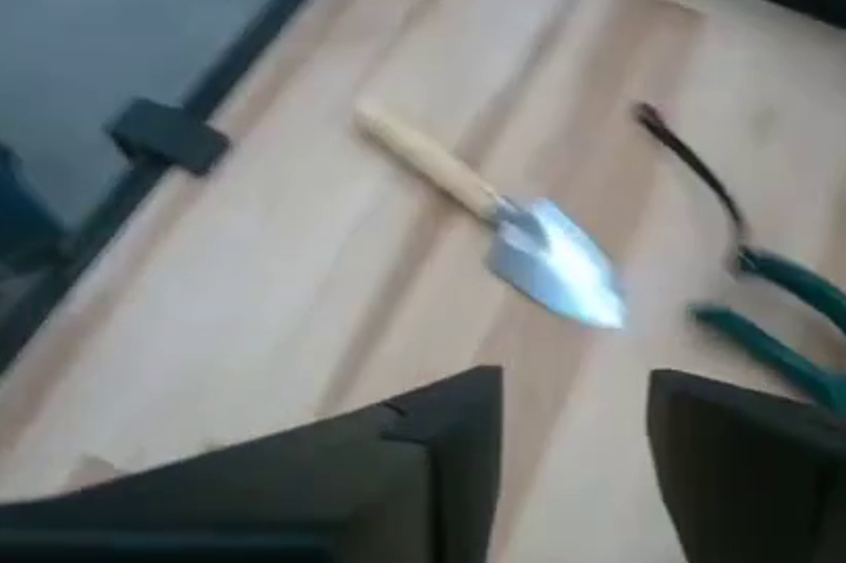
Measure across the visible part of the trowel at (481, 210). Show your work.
True span ≈ 16.1 cm
Opposite edges: (370, 136), (624, 305)
Apparent span = √((624 − 370)² + (305 − 136)²) = 305 px
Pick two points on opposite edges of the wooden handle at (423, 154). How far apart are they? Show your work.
True span ≈ 9.2 cm
Opposite edges: (358, 105), (496, 208)
Apparent span = √((496 − 358)² + (208 − 105)²) = 172 px
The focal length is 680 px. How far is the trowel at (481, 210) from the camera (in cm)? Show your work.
Depth = focal length × true span ÷ apparent span = 680 × 16.1 ÷ 305 = 35.9 cm
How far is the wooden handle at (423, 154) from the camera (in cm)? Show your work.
Depth = focal length × true span ÷ apparent span = 680 × 9.2 ÷ 172 = 36.4 cm
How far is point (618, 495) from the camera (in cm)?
29.2
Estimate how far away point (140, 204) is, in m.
0.335
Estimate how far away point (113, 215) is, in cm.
33.2
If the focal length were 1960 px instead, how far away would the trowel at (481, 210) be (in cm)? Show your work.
Depth = focal length × true span ÷ apparent span = 1960 × 16.1 ÷ 305 = 103.5 cm
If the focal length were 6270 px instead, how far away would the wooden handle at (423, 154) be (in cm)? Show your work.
Depth = focal length × true span ÷ apparent span = 6270 × 9.2 ÷ 172 = 335.4 cm
